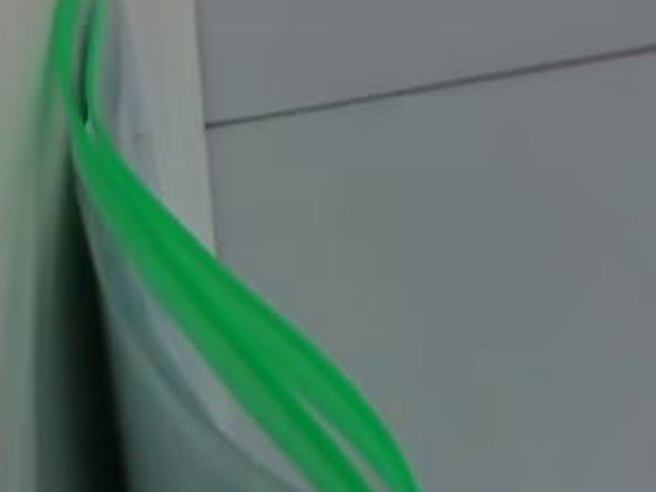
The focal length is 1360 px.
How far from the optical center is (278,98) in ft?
1.94

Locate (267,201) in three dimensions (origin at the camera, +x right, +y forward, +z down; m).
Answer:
(-0.025, 0.563, -0.018)

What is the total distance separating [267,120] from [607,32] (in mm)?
145

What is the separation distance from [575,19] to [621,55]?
0.088 ft

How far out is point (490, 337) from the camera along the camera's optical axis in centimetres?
52.6

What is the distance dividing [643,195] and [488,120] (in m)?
0.07

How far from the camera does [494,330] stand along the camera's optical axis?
0.53m

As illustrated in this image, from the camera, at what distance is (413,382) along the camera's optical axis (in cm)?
51.7

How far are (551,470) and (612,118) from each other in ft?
0.51

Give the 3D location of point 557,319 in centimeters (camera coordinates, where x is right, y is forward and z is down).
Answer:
(8.7, 52.8, 2.8)

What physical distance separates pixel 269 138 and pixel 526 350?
0.14m

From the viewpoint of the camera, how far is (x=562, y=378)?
51.5 cm

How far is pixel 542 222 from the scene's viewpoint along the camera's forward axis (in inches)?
21.67

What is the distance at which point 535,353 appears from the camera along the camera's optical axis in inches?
20.50

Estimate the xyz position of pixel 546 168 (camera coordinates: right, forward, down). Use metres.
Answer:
(0.087, 0.566, -0.031)

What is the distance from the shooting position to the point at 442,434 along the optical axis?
50.5 cm

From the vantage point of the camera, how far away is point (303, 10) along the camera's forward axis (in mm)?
615

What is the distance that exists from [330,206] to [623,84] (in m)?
0.13
